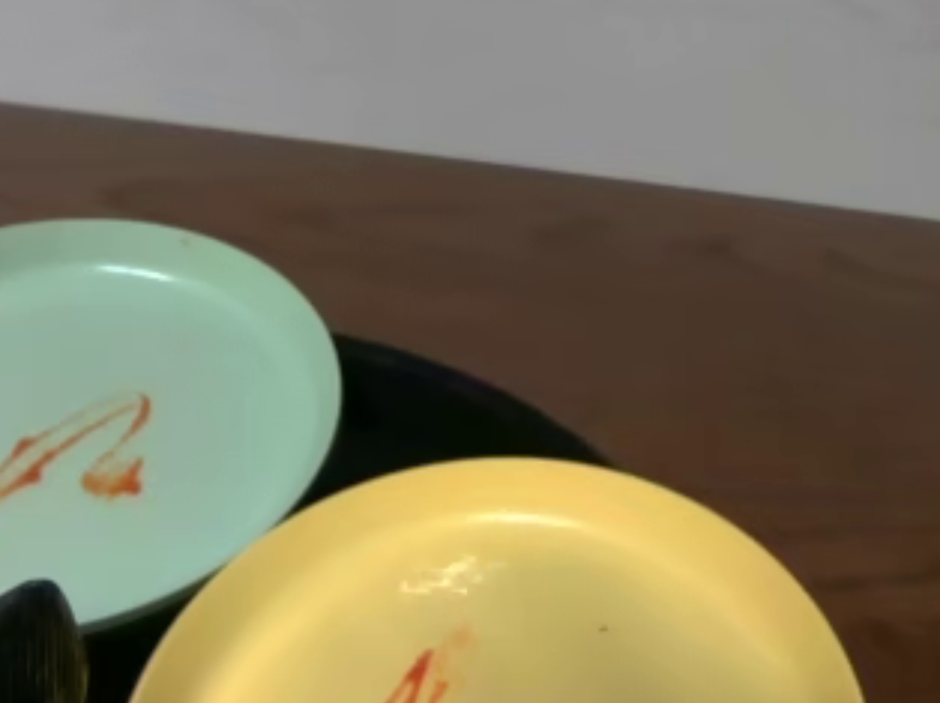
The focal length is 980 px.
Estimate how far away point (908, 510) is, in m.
0.379
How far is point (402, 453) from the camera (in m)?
0.361
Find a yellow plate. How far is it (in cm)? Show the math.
Position in the image: (501, 650)
Edge pixels: (160, 646), (839, 646)
Size in pixels = 839 − 160 = 679 px
True size ≈ 18.4 cm
Depth = focal length × true size / size in pixels = 980 × 18.4 / 679 = 26.6 cm
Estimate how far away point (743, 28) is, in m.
0.567
